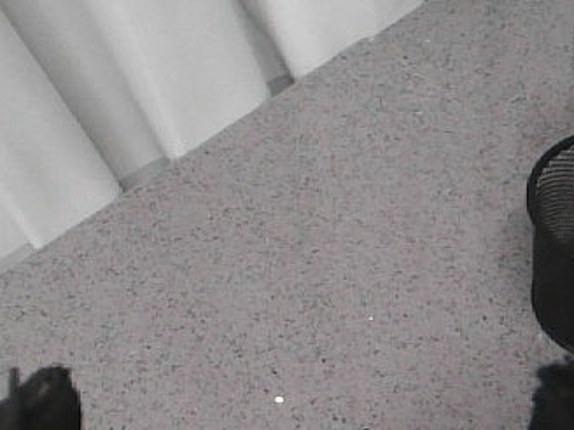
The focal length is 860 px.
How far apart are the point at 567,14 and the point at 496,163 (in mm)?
153

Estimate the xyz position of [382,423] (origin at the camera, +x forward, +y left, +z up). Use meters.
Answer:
(0.473, -0.052, -0.114)

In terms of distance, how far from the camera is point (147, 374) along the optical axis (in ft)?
1.705

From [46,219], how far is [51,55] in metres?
0.113

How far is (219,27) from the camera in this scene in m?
0.576

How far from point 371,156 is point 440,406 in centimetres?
18.9

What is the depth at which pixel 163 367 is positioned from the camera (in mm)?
520

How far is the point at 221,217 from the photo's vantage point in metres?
0.583

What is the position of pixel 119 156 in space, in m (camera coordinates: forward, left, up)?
(0.614, 0.118, 0.042)

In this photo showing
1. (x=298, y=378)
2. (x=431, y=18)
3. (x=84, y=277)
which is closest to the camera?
(x=298, y=378)

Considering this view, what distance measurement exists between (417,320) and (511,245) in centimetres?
7.7

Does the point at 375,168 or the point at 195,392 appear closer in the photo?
the point at 195,392

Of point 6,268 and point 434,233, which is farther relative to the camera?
point 6,268

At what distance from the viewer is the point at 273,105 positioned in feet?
2.097

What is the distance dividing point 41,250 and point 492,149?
31.3 cm

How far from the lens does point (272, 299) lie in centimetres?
53.5

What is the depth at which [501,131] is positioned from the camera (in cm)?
58.3

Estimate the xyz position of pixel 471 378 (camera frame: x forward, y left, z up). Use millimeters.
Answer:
(479, -102, -90)

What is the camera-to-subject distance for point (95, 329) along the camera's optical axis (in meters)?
0.546

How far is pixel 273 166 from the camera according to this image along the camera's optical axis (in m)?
0.603

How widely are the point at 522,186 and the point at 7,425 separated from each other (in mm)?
495

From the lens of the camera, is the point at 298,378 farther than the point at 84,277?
No

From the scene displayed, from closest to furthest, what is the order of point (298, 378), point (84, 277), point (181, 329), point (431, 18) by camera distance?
point (298, 378)
point (181, 329)
point (84, 277)
point (431, 18)
